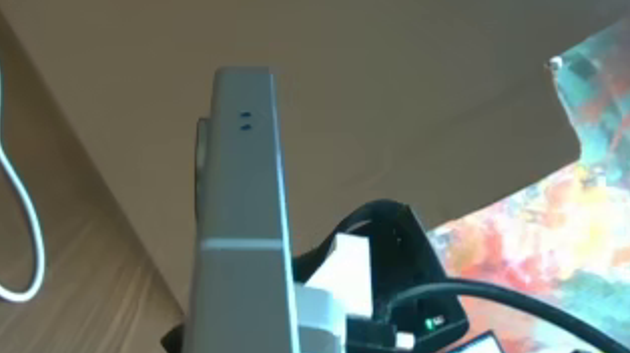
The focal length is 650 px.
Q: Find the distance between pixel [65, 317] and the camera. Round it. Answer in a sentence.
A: I'd say 69 cm.
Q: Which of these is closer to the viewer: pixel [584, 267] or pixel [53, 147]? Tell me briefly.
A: Closer: pixel [53, 147]
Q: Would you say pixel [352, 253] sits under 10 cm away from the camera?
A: No
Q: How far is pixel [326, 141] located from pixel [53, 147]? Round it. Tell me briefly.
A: Close to 38 cm.
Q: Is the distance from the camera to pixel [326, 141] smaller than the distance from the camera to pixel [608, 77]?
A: Yes
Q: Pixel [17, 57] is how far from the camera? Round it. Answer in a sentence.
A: The depth is 87 cm.
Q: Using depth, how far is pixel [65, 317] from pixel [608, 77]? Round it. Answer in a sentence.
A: That's roughly 213 cm.
